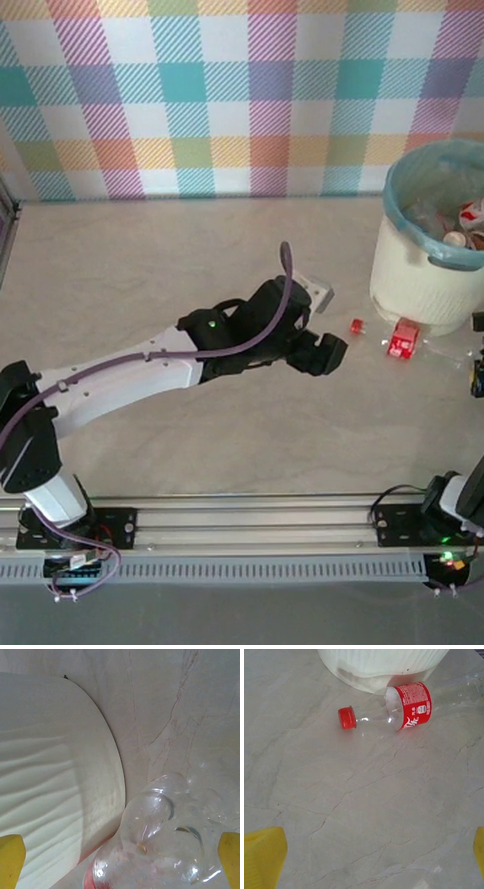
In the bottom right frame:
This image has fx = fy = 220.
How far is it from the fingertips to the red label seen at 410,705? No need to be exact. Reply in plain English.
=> The gap from the gripper tips to the red label seen at 410,705 is around 24 centimetres.
